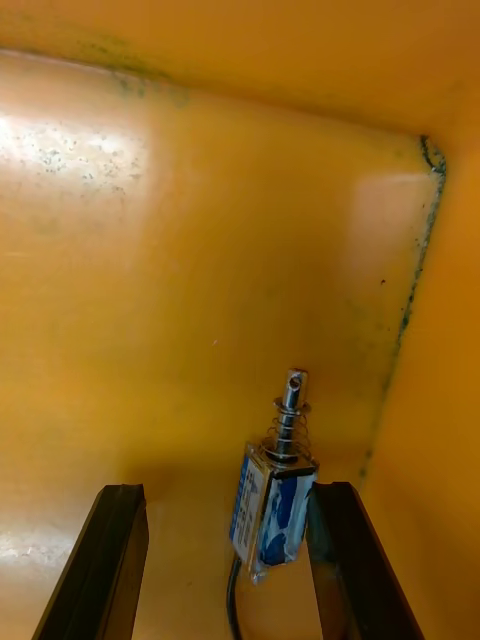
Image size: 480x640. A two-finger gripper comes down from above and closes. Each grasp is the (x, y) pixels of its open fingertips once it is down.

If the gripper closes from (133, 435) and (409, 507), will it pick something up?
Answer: No

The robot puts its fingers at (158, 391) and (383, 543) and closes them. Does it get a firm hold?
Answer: No

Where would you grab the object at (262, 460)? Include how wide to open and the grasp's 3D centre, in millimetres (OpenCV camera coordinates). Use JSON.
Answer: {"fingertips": [[204, 462], [339, 476]], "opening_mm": 40, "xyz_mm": [12, 45, 110]}

